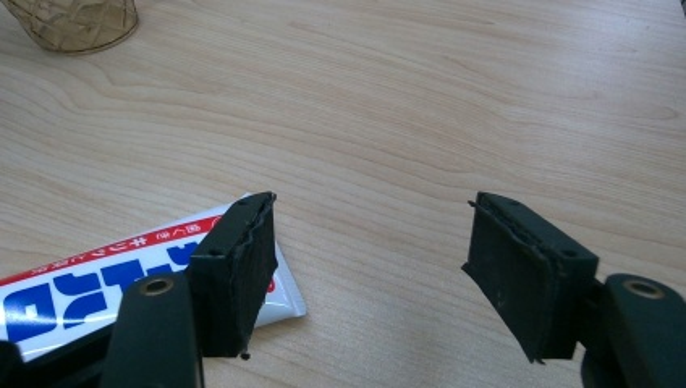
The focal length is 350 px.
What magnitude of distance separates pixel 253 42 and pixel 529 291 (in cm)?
23.9

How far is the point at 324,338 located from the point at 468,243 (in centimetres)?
7.5

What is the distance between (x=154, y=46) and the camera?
24.5 cm

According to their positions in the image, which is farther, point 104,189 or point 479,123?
point 479,123

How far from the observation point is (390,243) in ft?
0.516

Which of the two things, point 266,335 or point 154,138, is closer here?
point 266,335

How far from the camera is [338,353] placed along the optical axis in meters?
0.131

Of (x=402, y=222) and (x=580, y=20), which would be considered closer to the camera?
(x=402, y=222)

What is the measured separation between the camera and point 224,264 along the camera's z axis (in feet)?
0.216

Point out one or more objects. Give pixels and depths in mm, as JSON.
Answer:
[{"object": "tube", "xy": [80, 286], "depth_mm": 115}]

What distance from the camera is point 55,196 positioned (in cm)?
17.1

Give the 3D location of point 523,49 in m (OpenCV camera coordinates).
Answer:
(0.127, -0.101, 0.245)

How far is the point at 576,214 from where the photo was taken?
16.7 cm

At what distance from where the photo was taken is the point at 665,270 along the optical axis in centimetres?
15.0

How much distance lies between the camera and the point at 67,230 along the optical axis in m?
0.160

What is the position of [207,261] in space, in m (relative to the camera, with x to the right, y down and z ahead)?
(-0.025, 0.013, 0.066)

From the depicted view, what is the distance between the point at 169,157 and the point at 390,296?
13.4 centimetres

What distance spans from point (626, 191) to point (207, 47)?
0.266 m
